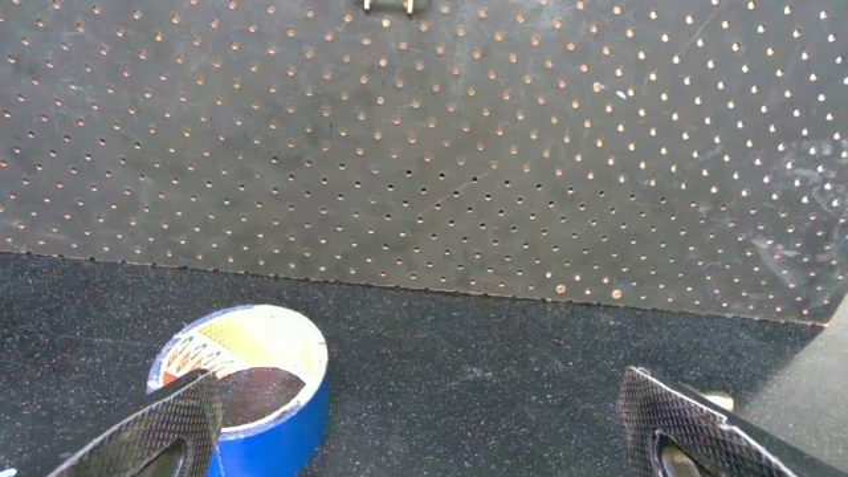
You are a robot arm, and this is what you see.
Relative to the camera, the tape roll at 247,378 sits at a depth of 0.281m.
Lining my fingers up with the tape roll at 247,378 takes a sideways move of 0.116m to the left.
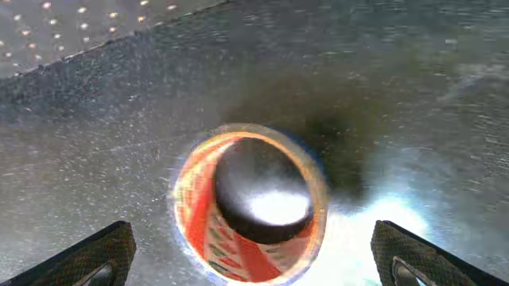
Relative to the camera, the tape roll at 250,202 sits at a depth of 0.189m.
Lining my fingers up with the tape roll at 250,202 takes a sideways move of 0.003m to the left.
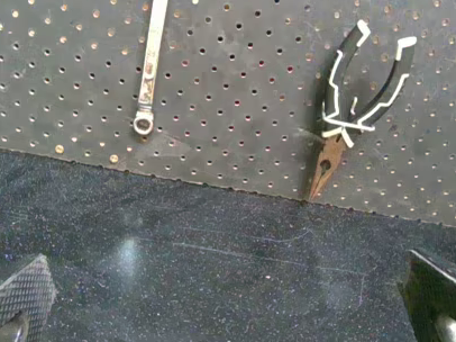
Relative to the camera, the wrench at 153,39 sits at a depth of 0.299m.
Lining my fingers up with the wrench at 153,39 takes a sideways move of 0.069m to the left.
